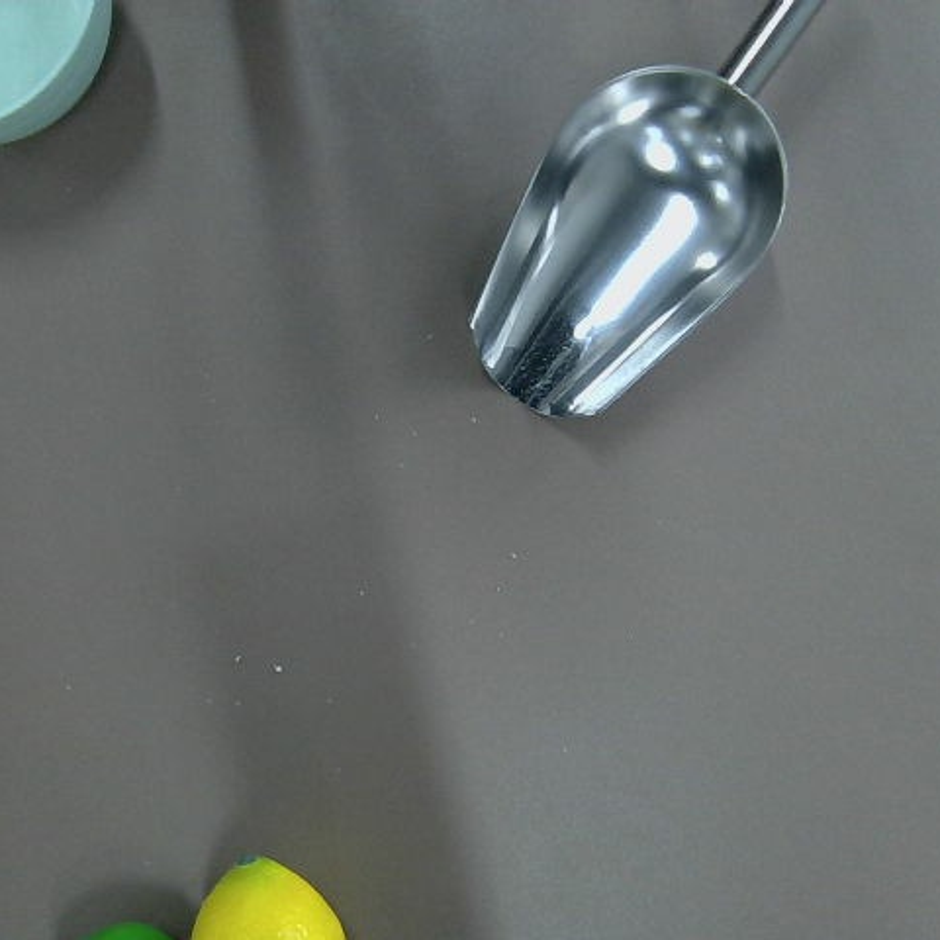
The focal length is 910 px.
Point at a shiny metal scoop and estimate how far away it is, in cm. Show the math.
Location: (649, 214)
Edges: (561, 135), (760, 255)
Size in pixels = √((760 − 561)² + (255 − 135)²) = 232 px
Real size ≈ 9.5 cm
Distance = focal length × real size / size in pixels = 910 × 9.5 / 232 = 37.3 cm
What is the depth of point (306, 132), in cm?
42.4
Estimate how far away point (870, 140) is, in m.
0.393
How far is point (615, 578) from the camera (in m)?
0.396
